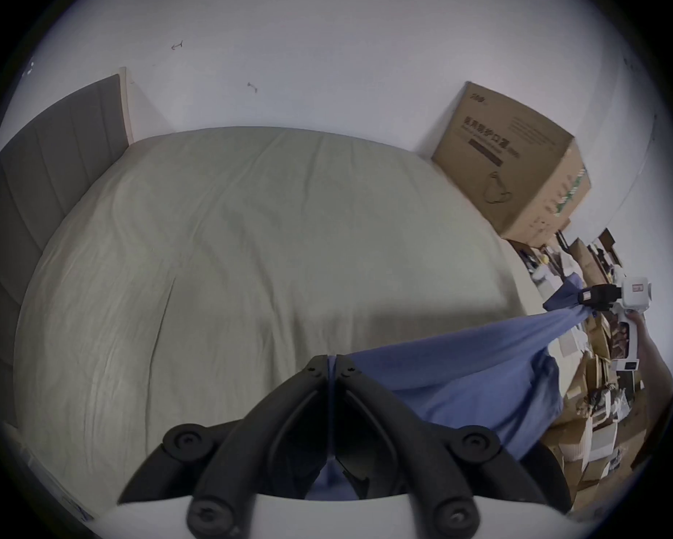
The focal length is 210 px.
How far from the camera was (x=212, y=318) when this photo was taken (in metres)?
0.23

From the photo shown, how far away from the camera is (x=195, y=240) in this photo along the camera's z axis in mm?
286

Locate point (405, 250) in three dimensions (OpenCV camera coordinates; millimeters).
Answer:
(137, -38, 393)

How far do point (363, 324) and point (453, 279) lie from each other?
234 mm

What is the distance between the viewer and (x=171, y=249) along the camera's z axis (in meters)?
0.26

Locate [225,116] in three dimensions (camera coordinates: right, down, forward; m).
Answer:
(-0.450, -0.623, 0.609)

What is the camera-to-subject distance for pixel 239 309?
24.4 cm

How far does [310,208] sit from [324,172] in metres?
0.18

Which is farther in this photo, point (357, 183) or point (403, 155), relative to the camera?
point (403, 155)

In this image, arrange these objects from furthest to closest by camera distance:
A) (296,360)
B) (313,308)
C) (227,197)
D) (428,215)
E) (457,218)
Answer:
(457,218) → (428,215) → (227,197) → (313,308) → (296,360)

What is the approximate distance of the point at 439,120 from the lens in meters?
0.77

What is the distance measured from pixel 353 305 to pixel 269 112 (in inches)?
32.66

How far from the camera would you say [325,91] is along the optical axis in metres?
0.62

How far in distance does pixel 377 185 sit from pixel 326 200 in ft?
0.62

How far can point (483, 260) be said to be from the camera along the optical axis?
0.46 m

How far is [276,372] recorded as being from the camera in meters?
0.21

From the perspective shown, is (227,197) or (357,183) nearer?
(227,197)

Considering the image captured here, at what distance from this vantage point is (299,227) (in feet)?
1.17

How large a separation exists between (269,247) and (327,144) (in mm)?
526

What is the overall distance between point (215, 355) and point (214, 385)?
0.118 feet

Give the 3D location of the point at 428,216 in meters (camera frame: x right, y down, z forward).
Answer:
(0.246, -0.140, 0.504)

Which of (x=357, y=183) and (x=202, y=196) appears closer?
(x=202, y=196)

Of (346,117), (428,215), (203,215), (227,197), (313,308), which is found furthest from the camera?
(346,117)
